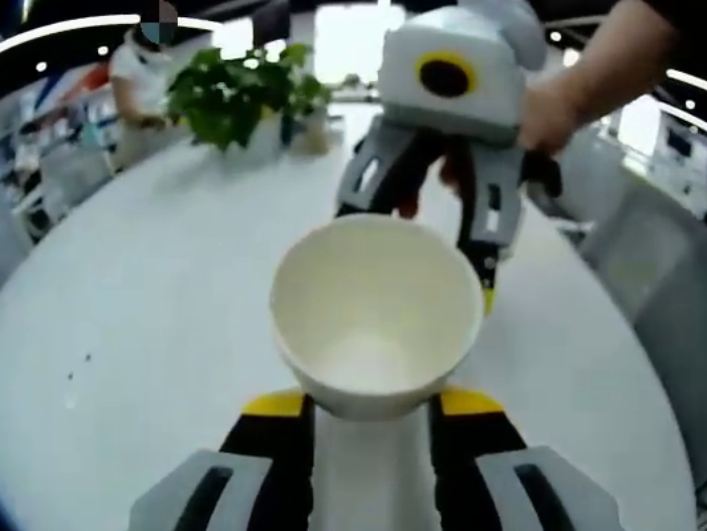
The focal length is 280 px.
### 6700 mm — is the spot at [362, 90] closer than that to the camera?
yes

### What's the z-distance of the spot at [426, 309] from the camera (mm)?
113 mm

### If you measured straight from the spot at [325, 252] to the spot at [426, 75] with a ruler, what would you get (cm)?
9.2 cm

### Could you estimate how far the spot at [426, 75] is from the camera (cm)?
10.2 cm

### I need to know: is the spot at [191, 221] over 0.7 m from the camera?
no

